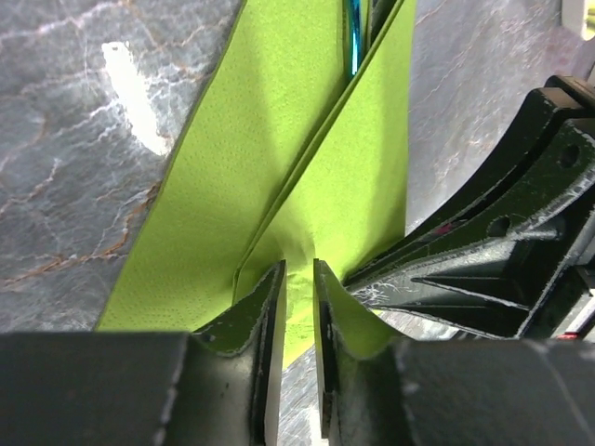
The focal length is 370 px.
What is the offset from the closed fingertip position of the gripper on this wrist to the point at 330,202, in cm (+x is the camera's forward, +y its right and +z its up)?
(0.3, 1.3, 2.8)

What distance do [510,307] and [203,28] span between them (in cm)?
16.5

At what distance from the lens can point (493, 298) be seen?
0.507 ft

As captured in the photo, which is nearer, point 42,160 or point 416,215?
point 42,160

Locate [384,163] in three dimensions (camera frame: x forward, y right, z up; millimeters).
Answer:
(161, 36, 27)

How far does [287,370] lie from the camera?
0.196 metres

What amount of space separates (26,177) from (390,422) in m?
0.091

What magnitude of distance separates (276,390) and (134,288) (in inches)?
2.10

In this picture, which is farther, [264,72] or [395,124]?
[395,124]

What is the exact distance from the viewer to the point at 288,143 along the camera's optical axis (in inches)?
5.06

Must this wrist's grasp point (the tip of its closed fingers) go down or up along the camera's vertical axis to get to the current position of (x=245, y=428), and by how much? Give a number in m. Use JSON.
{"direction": "down", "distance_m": 0.018}

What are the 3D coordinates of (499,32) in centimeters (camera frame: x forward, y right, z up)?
(19.4, 10.6, 10.4)

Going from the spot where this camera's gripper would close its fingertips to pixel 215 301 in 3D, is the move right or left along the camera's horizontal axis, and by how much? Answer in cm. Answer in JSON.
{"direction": "left", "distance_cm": 3.1}

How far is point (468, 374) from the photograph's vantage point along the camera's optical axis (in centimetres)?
3.2

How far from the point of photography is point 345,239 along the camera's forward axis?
0.167 meters

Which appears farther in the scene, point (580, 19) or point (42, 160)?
point (580, 19)

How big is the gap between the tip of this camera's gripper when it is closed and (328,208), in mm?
28

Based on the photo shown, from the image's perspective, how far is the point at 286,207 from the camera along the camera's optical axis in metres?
0.138

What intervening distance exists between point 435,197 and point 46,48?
206 mm

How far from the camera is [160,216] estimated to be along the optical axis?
4.25 inches

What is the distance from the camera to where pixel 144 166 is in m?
0.099

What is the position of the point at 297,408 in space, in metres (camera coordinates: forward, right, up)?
(0.225, -0.004, -0.114)

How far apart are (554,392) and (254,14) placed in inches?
4.17

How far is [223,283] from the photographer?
0.137 m

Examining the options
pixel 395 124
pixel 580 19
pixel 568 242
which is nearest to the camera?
pixel 568 242

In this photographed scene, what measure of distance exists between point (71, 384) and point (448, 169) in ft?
0.741

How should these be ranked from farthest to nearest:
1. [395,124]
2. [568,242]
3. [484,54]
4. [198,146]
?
[484,54] > [395,124] > [568,242] > [198,146]
